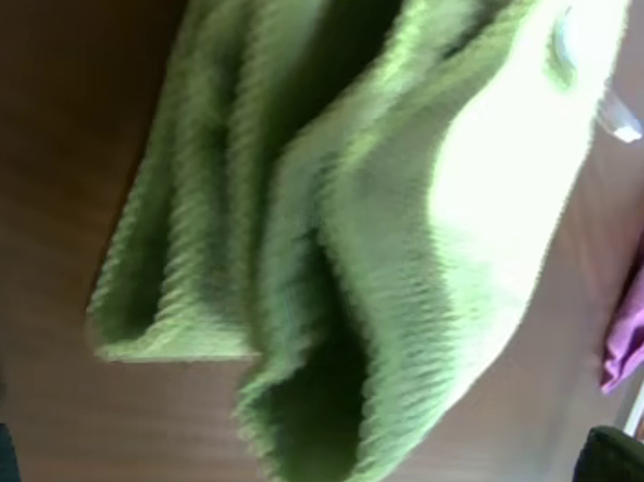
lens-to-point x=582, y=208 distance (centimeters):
38
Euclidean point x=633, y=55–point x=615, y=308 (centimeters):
32
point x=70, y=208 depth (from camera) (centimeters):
10
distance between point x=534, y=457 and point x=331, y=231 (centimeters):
51
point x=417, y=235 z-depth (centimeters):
10
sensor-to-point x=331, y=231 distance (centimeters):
9
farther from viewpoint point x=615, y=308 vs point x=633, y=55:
point x=615, y=308
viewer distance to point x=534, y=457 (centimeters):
53
